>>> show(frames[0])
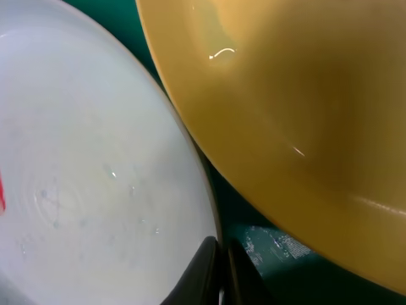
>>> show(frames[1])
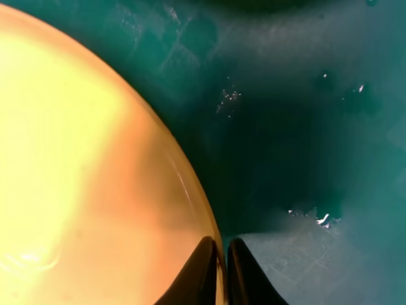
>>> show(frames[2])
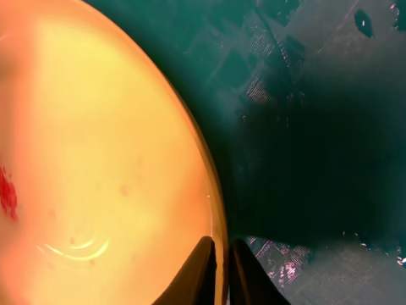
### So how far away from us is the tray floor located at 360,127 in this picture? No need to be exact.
About 3 inches.

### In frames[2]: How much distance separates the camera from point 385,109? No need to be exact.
About 3 inches.

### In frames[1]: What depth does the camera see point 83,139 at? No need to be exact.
About 4 inches.

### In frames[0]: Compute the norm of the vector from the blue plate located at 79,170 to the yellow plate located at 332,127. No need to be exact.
About 4 inches.

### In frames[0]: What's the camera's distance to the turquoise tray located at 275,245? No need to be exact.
About 4 inches.

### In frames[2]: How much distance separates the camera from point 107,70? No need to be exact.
About 4 inches.

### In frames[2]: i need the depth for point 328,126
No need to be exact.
About 3 inches.

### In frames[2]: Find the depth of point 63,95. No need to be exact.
About 5 inches.

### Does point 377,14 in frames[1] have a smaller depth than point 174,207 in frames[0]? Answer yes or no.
Yes.

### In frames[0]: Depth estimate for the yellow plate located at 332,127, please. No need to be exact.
About 3 inches.

